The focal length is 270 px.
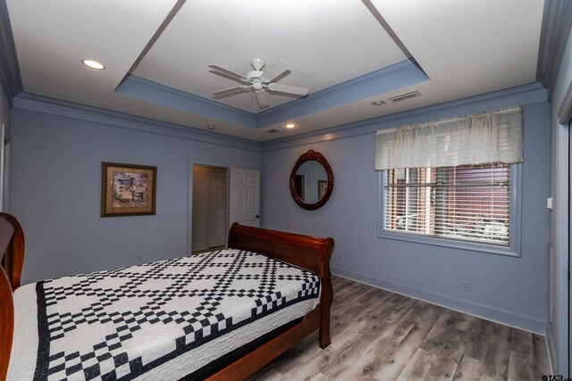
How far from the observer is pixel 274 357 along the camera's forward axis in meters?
1.93

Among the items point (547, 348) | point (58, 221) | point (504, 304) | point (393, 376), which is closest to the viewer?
point (393, 376)

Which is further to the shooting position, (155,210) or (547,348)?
(155,210)

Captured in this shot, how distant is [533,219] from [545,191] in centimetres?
30

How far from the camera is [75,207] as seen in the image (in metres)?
3.60

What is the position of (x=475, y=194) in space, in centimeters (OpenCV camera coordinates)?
(226, 4, 316)

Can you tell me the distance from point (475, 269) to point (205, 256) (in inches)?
123

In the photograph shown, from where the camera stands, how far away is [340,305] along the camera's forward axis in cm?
331

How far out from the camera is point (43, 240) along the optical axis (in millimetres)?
3367

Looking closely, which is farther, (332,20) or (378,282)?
(378,282)

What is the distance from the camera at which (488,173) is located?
3.07 metres

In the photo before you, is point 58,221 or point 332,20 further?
point 58,221

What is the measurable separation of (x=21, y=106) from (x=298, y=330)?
407 cm

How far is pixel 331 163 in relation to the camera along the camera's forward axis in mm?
4605

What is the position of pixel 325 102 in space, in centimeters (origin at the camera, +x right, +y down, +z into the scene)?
(54, -120, 361)

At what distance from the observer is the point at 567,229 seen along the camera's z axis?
1937 mm

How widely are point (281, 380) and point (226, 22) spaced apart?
9.40 ft

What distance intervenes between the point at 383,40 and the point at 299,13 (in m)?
0.85

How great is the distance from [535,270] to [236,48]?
149 inches

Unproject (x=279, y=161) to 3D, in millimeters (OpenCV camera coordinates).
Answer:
(-139, -592, 5500)

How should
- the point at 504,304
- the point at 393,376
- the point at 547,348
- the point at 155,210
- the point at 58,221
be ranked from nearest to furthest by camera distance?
1. the point at 393,376
2. the point at 547,348
3. the point at 504,304
4. the point at 58,221
5. the point at 155,210

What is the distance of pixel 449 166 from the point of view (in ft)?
10.8

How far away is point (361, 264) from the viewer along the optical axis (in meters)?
4.18
